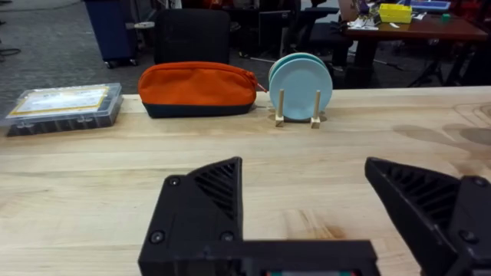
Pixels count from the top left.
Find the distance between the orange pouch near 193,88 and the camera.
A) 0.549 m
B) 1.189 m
A
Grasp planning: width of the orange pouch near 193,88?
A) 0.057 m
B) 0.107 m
B
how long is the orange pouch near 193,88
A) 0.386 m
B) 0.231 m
B
